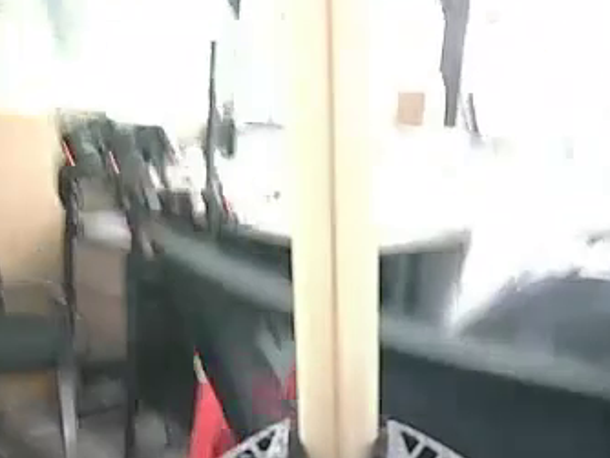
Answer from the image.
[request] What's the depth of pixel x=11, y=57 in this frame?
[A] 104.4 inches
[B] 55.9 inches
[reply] A
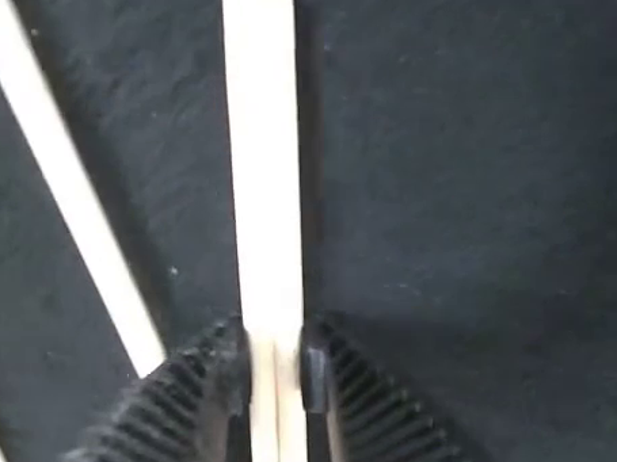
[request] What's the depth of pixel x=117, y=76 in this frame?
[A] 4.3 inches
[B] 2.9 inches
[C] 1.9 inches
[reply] A
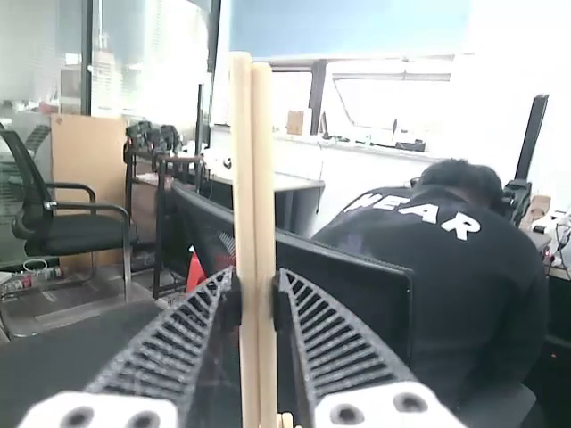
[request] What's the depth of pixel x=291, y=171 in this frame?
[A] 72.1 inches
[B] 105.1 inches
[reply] B
